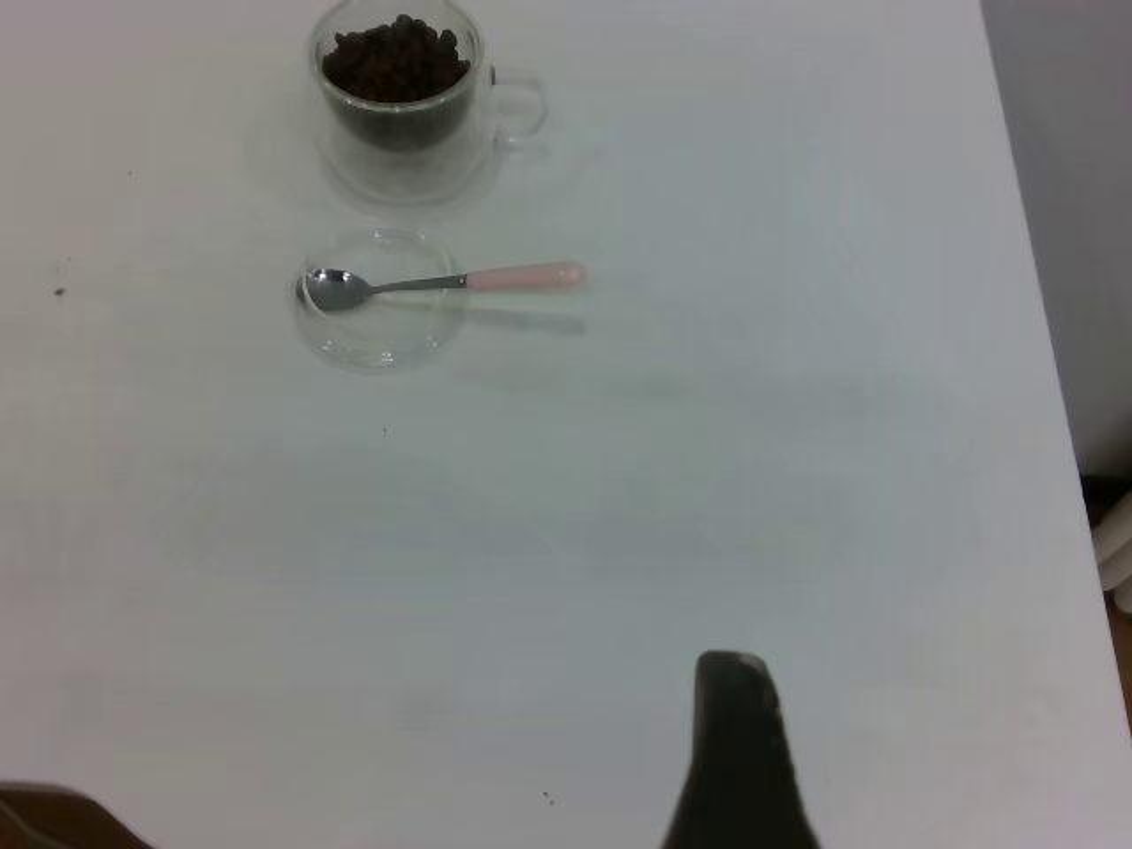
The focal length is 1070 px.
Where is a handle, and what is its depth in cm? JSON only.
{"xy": [556, 275], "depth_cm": 55.4}
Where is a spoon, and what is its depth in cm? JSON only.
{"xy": [336, 290], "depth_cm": 54.7}
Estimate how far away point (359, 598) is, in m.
0.471
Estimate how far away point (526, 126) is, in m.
0.606
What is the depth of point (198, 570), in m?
0.474
